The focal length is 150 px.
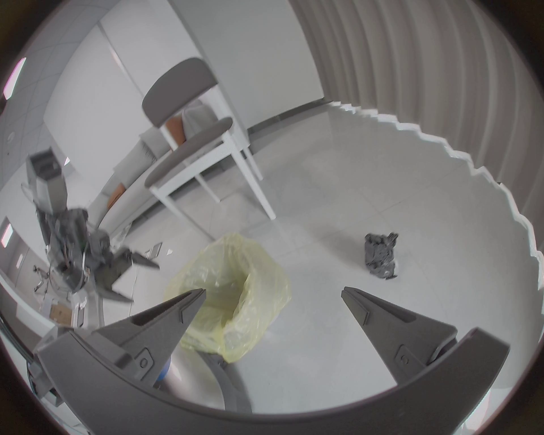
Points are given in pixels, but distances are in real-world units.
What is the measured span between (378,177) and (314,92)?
1728 millimetres

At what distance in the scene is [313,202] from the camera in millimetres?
663

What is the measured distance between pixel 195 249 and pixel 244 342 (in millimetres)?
709

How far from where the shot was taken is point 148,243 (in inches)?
44.55

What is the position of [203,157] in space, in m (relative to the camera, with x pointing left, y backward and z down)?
(0.225, -0.440, -0.197)

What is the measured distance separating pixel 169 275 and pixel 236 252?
723mm

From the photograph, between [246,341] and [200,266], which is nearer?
[246,341]

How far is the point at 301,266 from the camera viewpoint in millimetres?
497

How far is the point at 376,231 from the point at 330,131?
3.257 feet

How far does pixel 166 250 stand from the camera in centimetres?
91.7

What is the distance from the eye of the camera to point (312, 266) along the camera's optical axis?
19.00 inches

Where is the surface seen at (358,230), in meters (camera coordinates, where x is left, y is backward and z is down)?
(-0.317, -0.491, 0.047)

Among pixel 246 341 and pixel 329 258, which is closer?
pixel 246 341

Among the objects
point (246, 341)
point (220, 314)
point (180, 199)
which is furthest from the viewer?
point (180, 199)

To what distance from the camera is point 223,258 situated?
0.363 m

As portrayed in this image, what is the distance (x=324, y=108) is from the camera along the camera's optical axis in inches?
60.53

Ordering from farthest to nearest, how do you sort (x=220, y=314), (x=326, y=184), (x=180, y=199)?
(x=180, y=199)
(x=326, y=184)
(x=220, y=314)

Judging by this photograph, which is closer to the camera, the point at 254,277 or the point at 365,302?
the point at 365,302

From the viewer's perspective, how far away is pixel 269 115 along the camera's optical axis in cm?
170.8

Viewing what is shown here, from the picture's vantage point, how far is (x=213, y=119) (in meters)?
1.052

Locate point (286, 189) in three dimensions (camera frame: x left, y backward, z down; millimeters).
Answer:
(-79, -795, -152)

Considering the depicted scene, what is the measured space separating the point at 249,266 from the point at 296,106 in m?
2.116

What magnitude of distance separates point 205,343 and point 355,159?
0.973 metres
